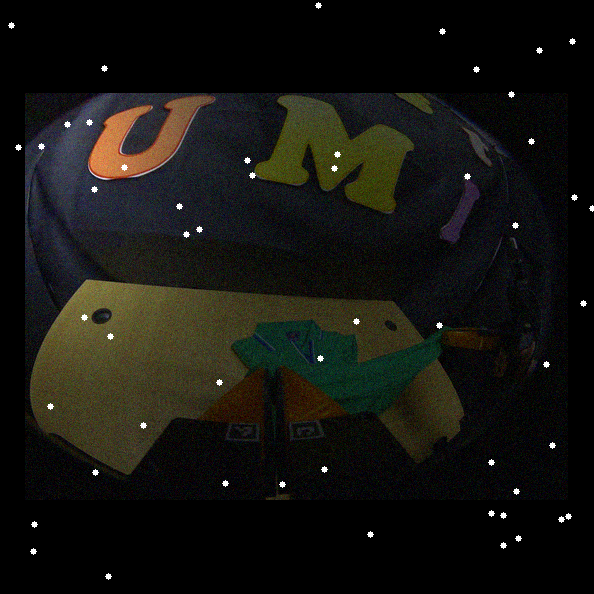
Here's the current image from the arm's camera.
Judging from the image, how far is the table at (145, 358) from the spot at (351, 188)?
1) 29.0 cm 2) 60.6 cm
2
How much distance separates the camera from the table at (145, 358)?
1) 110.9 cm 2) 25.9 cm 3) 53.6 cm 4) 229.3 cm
2
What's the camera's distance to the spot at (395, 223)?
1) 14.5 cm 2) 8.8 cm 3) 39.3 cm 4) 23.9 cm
3
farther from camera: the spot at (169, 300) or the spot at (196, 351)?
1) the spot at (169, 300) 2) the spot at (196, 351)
1
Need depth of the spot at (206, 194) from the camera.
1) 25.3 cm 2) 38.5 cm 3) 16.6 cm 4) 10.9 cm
1
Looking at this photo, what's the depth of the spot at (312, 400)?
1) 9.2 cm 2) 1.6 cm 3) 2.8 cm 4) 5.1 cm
1
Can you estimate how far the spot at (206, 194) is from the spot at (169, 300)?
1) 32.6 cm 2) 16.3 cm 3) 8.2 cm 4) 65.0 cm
1
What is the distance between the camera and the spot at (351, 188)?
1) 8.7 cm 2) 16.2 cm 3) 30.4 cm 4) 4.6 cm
3
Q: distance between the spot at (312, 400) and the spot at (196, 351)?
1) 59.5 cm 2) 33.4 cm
2
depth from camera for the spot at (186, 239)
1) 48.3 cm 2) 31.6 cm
2
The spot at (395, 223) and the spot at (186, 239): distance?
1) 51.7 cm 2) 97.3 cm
1
